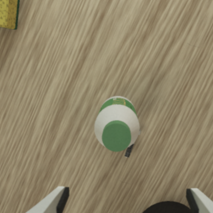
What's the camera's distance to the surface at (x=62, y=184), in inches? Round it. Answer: approx. 15 inches
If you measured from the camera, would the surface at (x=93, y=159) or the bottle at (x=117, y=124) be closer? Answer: the bottle at (x=117, y=124)
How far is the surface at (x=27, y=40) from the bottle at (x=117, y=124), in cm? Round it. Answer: approx. 19 centimetres
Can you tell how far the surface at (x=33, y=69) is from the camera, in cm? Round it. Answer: approx. 35 centimetres
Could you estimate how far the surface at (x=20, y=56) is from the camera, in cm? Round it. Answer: approx. 35 centimetres
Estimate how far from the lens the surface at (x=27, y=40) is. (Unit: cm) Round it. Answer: approx. 34 centimetres
